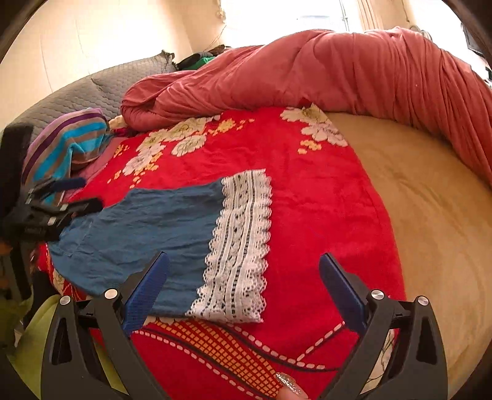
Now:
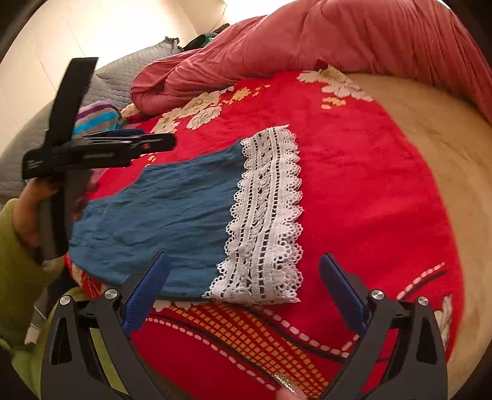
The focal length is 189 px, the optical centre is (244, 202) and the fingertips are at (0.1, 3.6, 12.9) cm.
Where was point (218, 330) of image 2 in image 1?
[197, 342]
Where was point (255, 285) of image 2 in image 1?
[228, 307]
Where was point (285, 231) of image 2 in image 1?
[253, 267]
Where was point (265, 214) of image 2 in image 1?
[238, 251]
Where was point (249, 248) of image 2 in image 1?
[224, 278]
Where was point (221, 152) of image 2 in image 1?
[204, 187]
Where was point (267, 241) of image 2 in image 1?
[238, 274]
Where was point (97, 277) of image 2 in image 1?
[83, 289]
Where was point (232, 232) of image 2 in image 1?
[210, 263]
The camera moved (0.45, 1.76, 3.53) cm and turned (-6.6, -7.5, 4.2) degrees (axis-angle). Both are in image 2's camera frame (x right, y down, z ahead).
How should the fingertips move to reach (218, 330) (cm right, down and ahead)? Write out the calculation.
Match in image 1: (197, 342)
Lens distortion: too large to triangulate
Depth ≈ 11.8 cm
Right of the camera ≈ -1.9 cm
Down from the camera ≈ 9.7 cm
Offset = (right, down, depth) - fingertips = (-1.9, 9.7, 11.8) - (0.1, 3.6, 12.9) = (-2.0, 6.1, -1.1) cm
Between the fingers? no
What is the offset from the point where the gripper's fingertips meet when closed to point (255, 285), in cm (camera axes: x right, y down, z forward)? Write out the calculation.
Match in image 1: (228, 307)
Lens distortion: too large to triangulate
Depth ≈ 11.0 cm
Right of the camera ≈ 0.7 cm
Down from the camera ≈ 5.2 cm
Offset = (right, down, depth) - fingertips = (0.7, 5.2, 11.0) - (0.1, 3.6, 12.9) = (0.6, 1.6, -1.9) cm
Between the fingers? yes
